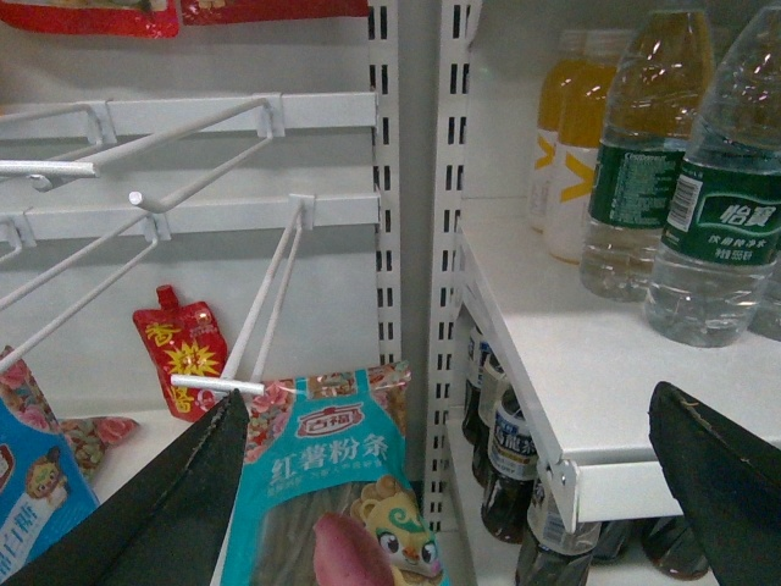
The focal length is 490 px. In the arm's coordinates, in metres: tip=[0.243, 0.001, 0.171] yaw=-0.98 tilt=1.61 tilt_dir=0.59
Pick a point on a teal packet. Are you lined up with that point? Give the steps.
Teal packet: pixel (348, 490)
Where the gripper would land if it went straight down: below the picture
Gap right in the picture ≈ -0.065 m
Gap up in the picture ≈ 0.244 m
Picture right, in the arm's axes = (cos(yaw), sin(yaw)) = (cos(-0.98), sin(-0.98)) = (0.557, -0.830)
Picture up, in the arm's axes = (-sin(yaw), cos(yaw)) = (0.830, 0.557)
Move = gap right · picture right + gap up · picture up = -0.065 · (0.557, -0.830) + 0.244 · (0.830, 0.557) = (0.166, 0.190) m
Target = tip + move = (0.243, 0.001) + (0.166, 0.190) = (0.409, 0.191) m
Distance to move = √(0.166² + 0.190²) = 0.252 m
Lined up (within 0.02 m)? 0.252 ≥ 0.02, so no
